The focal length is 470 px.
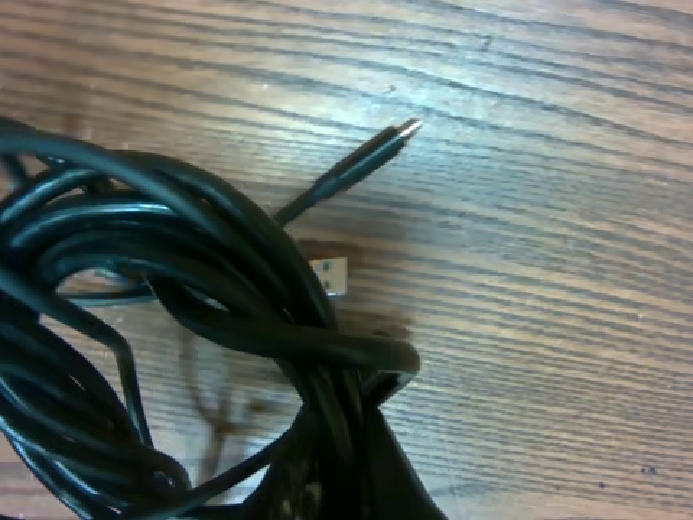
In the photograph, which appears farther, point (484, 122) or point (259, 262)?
point (484, 122)

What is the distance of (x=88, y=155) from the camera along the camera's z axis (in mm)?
92

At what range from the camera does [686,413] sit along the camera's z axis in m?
0.15

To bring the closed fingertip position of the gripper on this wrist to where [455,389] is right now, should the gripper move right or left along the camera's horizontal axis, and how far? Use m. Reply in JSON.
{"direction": "right", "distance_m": 0.035}

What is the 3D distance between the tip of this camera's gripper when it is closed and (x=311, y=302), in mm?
27

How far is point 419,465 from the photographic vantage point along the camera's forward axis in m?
0.16

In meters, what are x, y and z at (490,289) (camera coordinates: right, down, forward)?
(0.047, 0.010, 0.151)

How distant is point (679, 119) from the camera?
14.2cm

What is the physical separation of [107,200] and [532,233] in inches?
4.73

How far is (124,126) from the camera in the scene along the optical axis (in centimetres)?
15.0

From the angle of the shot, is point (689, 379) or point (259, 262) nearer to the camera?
point (259, 262)

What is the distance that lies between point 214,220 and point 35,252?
0.141 feet

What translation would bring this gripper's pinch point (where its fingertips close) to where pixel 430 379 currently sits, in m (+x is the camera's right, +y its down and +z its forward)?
(0.026, 0.005, 0.061)

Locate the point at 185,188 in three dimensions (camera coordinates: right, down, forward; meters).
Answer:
(-0.032, -0.014, 0.094)

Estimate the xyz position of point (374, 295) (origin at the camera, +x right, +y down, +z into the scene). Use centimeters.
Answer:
(0.9, 1.2, 15.3)

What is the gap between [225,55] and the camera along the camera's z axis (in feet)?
0.48

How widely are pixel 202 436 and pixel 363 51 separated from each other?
13.8 cm

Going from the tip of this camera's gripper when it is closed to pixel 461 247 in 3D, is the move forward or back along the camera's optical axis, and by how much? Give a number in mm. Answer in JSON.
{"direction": "forward", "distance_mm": 55}

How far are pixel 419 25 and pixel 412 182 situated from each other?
0.05 meters

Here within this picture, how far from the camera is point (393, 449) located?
2.87 inches

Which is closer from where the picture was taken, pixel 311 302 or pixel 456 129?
pixel 311 302

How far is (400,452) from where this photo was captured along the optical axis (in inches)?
2.84

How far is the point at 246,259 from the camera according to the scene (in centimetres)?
9.6

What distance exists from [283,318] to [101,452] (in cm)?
6.0

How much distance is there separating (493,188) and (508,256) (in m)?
0.02
